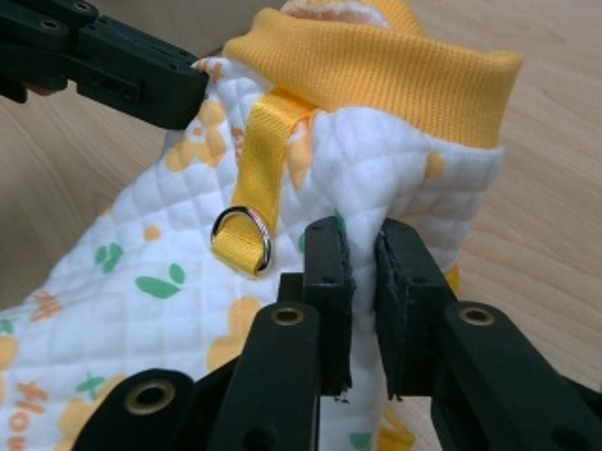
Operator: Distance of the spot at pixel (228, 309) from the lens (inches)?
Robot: 4.1 in.
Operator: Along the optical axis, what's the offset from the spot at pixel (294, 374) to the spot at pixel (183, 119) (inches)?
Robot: 3.3 in.
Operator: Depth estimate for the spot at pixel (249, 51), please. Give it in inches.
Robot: 4.4 in.
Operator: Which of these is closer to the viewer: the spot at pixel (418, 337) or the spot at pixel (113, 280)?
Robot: The spot at pixel (418, 337).
